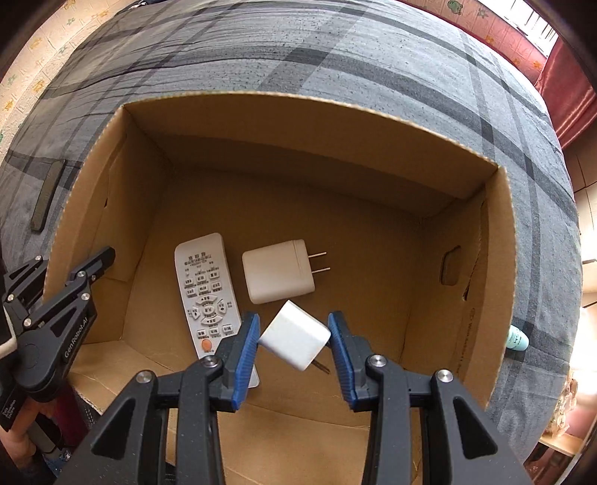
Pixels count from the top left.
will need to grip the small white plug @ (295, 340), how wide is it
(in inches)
1.1 inches

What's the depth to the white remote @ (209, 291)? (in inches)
Its depth is about 7.0 inches.

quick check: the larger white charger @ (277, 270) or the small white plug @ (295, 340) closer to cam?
The small white plug is nearer the lens.

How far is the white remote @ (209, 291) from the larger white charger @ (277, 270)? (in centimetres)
It comes to 5.9 centimetres.

